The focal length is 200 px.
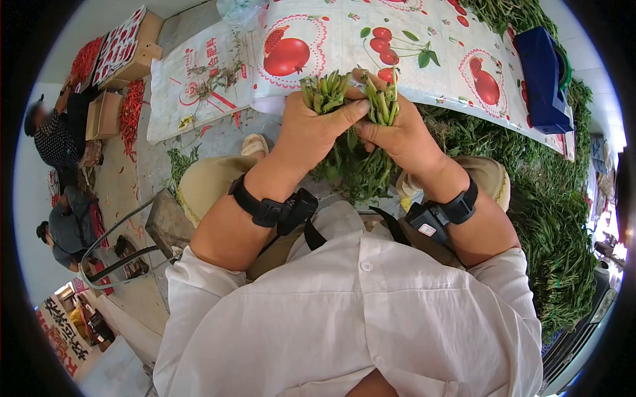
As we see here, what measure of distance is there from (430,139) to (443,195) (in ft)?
0.222

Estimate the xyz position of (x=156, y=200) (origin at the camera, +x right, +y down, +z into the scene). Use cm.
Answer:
(-83.5, 1.1, 77.2)

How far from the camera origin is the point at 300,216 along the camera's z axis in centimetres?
27.1

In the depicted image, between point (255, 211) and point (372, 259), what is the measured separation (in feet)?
0.458

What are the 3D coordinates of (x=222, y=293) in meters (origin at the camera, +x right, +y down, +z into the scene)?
(-0.117, 0.111, 0.198)

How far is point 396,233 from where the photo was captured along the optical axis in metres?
0.344

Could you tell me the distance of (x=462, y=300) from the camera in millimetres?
140

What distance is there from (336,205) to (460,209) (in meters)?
0.267

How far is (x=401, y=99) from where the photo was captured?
18.5 centimetres

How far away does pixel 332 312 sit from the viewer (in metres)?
0.157

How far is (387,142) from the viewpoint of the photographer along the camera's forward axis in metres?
0.195

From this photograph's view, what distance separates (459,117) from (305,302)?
0.818 m

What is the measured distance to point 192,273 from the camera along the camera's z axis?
0.615ft

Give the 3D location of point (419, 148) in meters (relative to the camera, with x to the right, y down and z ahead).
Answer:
(0.100, -0.052, 0.188)

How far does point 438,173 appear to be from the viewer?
198mm

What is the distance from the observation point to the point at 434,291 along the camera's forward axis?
0.508 ft
